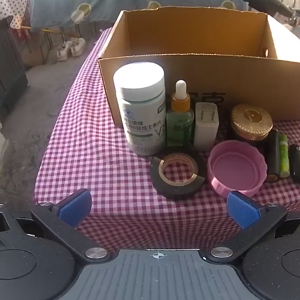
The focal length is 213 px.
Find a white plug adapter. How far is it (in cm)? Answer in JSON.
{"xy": [206, 126], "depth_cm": 22.6}
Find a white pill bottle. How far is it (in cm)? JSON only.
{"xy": [142, 111], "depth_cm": 20.0}
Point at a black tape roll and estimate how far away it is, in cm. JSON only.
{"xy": [177, 174], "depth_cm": 23.2}
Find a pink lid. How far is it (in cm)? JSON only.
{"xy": [236, 172], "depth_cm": 23.0}
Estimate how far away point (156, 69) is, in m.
0.20
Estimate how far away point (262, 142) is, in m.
0.24
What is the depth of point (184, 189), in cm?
21.3
